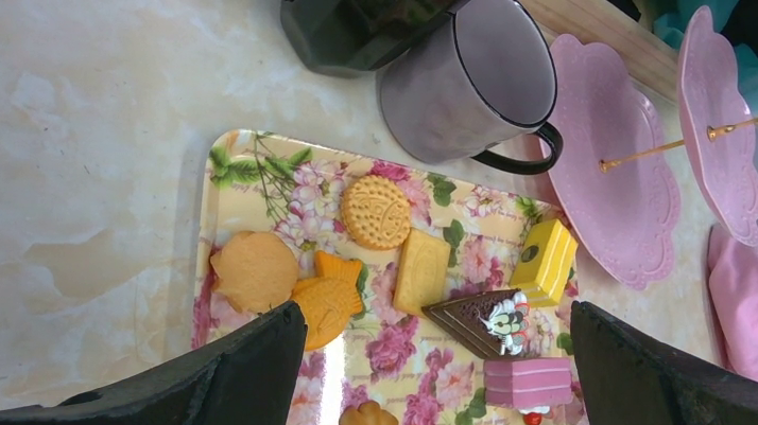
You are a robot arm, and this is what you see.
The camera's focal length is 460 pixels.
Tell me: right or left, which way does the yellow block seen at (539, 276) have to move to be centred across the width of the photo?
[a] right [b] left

[b] left

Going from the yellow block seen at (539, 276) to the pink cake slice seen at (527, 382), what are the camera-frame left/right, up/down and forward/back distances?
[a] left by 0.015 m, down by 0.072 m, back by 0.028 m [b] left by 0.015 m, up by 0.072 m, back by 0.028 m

[a] left by 0.015 m, down by 0.072 m, back by 0.028 m

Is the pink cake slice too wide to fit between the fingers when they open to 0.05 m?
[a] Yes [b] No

[b] No

